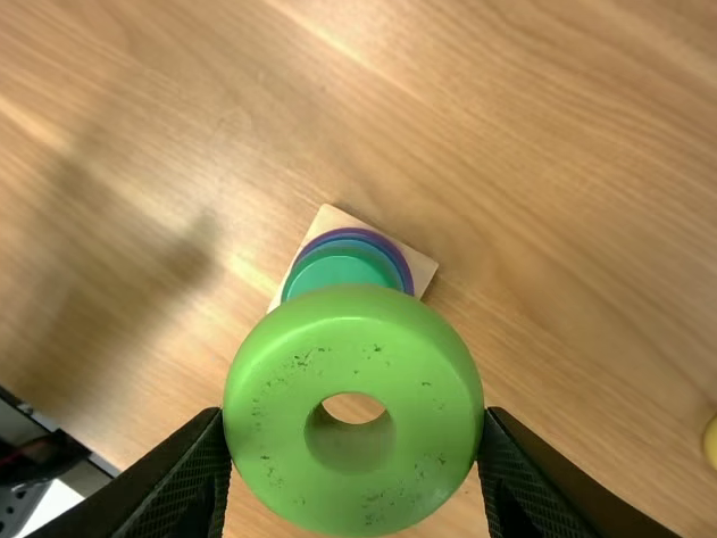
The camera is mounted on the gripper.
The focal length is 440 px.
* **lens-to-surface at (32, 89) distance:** 308 mm
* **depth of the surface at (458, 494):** 310 mm
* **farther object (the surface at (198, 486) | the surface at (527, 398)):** The surface at (527, 398)
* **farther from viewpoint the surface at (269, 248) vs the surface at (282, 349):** The surface at (269, 248)
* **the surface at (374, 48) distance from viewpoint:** 293 mm
